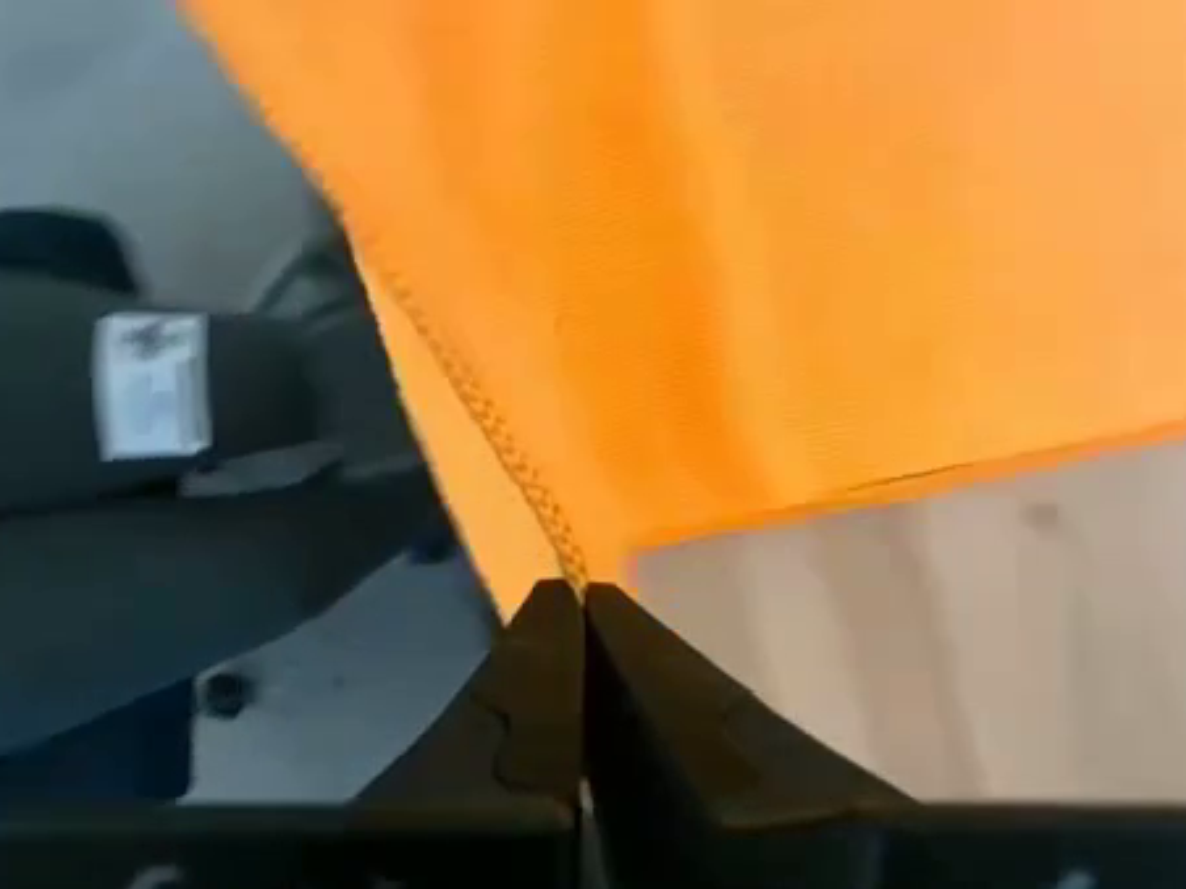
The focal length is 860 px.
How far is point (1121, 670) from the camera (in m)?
0.221
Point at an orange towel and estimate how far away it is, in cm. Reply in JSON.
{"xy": [812, 258], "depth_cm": 22.2}
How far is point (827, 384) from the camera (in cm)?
22.6
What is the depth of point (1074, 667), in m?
0.224
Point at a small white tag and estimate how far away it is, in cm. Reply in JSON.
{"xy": [148, 342], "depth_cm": 57.4}
